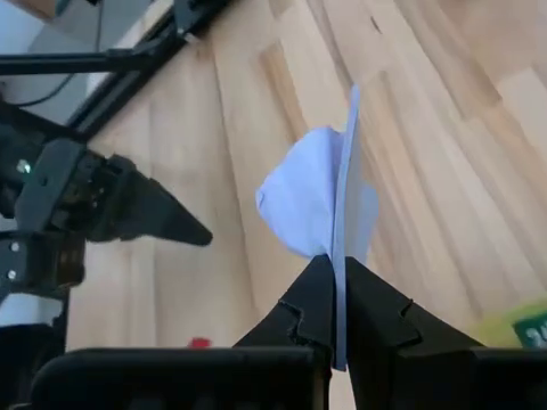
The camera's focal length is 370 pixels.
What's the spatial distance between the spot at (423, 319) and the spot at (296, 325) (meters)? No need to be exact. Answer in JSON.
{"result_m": 0.02}
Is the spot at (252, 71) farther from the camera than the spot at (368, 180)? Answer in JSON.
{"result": true}
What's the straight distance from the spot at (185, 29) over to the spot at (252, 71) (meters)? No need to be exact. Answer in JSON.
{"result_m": 0.15}
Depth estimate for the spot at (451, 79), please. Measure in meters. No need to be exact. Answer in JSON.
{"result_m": 0.25}
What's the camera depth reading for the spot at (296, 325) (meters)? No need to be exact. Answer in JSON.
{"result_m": 0.06}
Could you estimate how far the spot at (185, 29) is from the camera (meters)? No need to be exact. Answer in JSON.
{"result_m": 0.50}
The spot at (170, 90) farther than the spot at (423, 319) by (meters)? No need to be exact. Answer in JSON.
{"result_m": 0.47}
